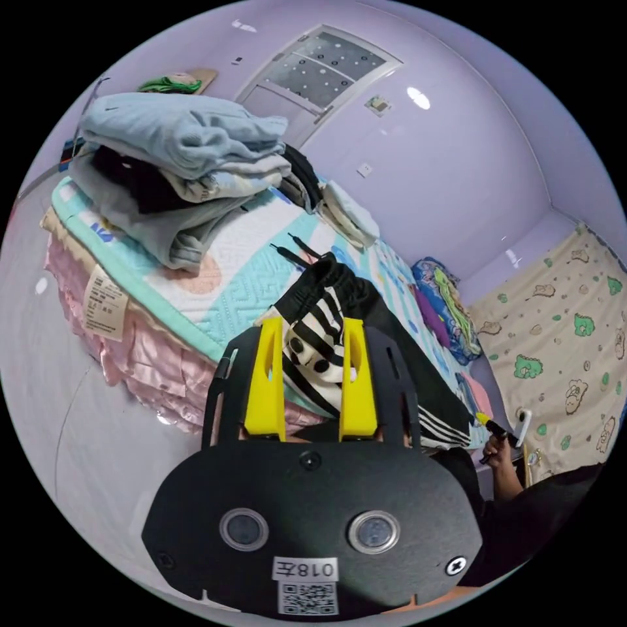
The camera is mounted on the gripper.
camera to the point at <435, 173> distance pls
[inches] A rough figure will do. About 65 in.
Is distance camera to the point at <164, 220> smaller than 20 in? Yes.
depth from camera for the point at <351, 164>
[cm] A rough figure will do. Depth: 180 cm.
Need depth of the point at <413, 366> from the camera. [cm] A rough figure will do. 67 cm from the camera.
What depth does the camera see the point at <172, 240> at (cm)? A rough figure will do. Somewhere near 20 cm.
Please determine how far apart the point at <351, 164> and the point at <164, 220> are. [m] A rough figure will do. About 2.50 m.
